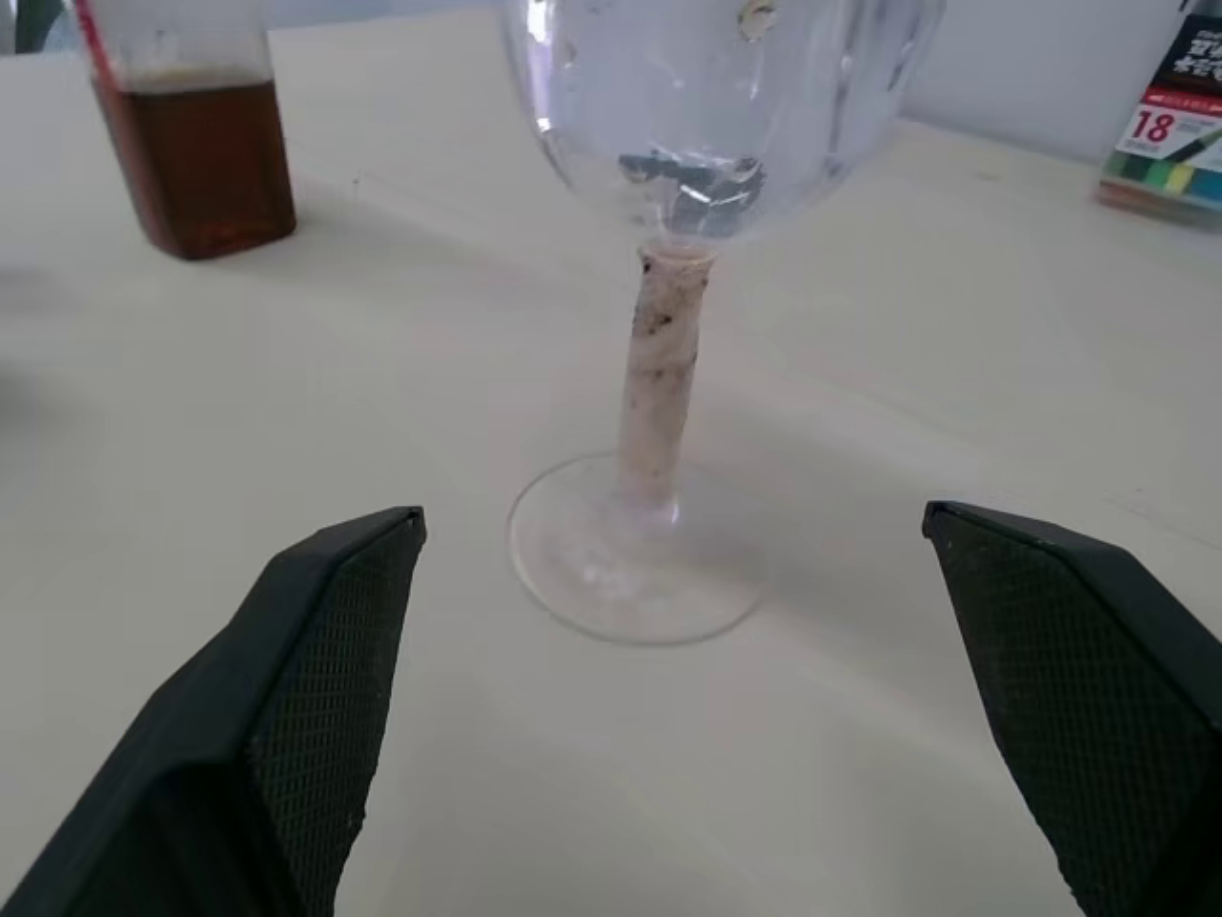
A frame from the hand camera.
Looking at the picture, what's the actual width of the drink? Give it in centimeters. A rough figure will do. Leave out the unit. 6
